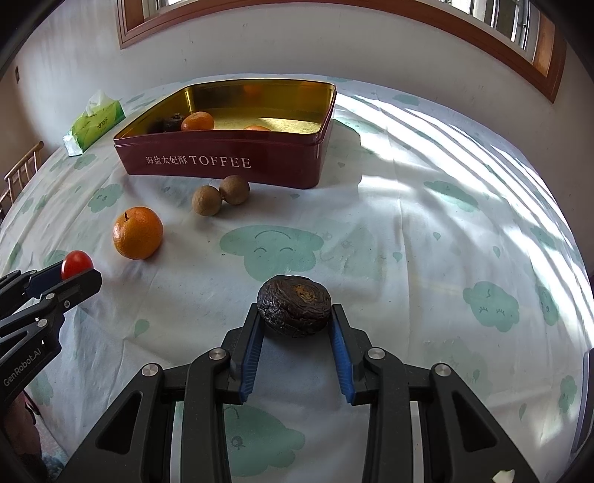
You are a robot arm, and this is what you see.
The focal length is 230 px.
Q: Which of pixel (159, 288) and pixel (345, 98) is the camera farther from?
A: It's pixel (345, 98).
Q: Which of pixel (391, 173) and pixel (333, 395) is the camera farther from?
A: It's pixel (391, 173).
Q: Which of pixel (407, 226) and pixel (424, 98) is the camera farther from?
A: It's pixel (424, 98).
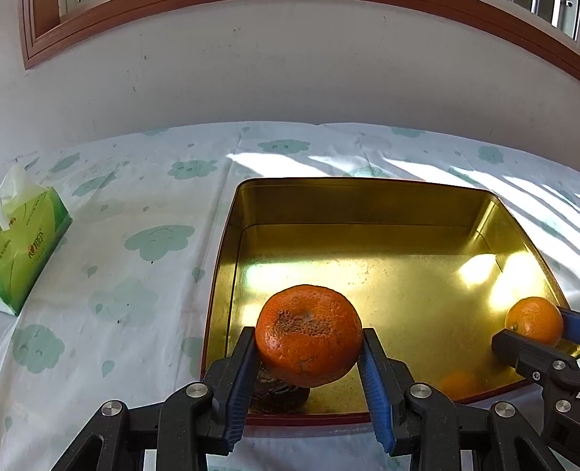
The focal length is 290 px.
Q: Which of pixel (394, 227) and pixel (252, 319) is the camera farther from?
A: It's pixel (394, 227).
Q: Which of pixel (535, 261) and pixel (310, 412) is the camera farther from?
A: It's pixel (535, 261).
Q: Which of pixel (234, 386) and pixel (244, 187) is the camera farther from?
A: It's pixel (244, 187).
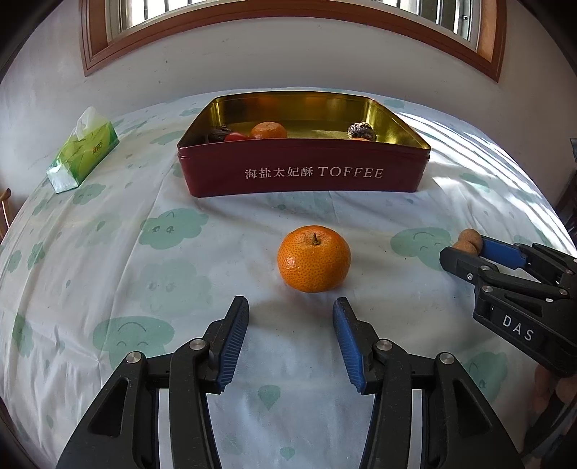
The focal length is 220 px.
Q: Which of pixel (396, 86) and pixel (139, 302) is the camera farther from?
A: It's pixel (396, 86).
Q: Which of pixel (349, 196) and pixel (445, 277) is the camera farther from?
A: It's pixel (349, 196).
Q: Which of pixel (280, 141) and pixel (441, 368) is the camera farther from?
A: It's pixel (280, 141).
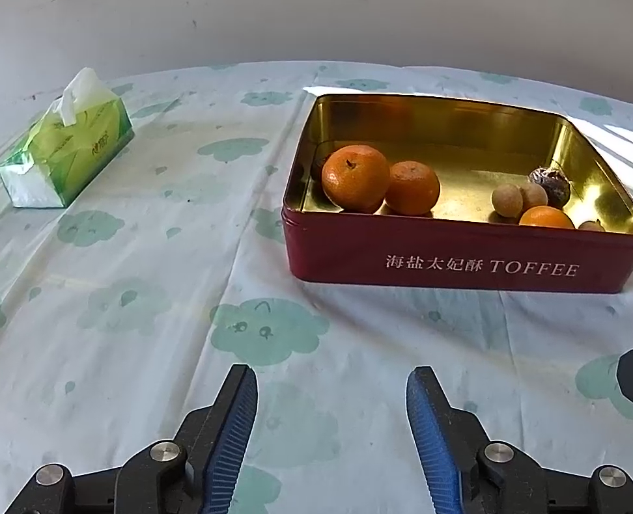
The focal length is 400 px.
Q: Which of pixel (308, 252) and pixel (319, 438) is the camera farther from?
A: It's pixel (308, 252).
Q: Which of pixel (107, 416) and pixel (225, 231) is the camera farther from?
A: It's pixel (225, 231).
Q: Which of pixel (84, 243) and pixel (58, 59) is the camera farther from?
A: It's pixel (58, 59).
